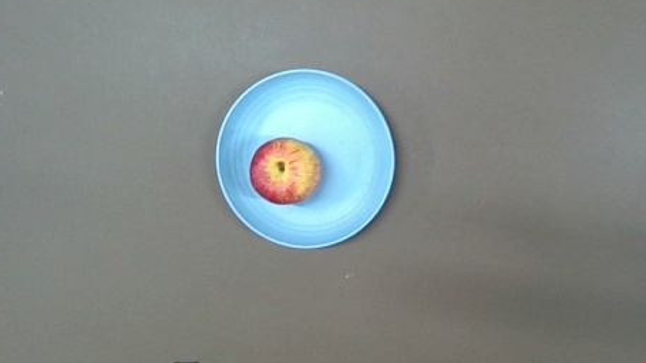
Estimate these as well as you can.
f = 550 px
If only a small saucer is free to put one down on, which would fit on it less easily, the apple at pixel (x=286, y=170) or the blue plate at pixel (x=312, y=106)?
The blue plate.

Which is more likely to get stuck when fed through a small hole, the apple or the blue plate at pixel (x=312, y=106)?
The blue plate.

